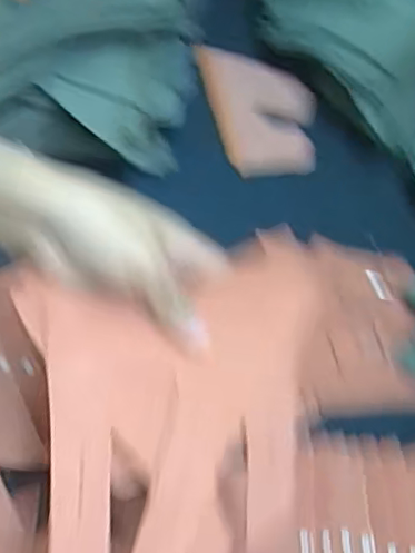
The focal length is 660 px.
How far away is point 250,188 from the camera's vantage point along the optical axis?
0.68 meters

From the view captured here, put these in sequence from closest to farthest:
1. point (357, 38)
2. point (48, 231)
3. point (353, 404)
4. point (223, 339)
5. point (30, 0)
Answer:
1. point (48, 231)
2. point (223, 339)
3. point (30, 0)
4. point (353, 404)
5. point (357, 38)

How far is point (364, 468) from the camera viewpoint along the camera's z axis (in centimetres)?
52.6

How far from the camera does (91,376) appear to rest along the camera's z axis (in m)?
0.35

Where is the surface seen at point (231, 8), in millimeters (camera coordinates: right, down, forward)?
(27, -297, 713)

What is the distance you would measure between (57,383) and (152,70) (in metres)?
0.35

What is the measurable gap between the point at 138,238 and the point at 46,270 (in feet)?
0.17

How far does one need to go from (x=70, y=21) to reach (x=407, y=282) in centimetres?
36.9

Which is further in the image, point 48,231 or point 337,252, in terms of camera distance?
point 337,252

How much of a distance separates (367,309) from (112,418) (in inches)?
12.82

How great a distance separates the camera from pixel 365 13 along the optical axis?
652mm

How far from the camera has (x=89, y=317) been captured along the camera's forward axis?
13.71 inches

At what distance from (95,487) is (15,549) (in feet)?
0.60

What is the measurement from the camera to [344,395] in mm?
581

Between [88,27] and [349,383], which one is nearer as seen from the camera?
[88,27]

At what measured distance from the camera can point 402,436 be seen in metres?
0.57

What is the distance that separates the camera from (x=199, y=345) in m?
0.36

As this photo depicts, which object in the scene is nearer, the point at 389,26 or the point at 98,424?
the point at 98,424

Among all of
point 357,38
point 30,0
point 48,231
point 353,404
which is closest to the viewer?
point 48,231

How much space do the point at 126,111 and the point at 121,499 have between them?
33.2 centimetres

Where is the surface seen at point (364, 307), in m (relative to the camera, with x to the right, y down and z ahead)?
(0.140, 0.027, 0.607)

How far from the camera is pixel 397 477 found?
533 mm

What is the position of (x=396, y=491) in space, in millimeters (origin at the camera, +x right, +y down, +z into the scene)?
(143, 163, 525)
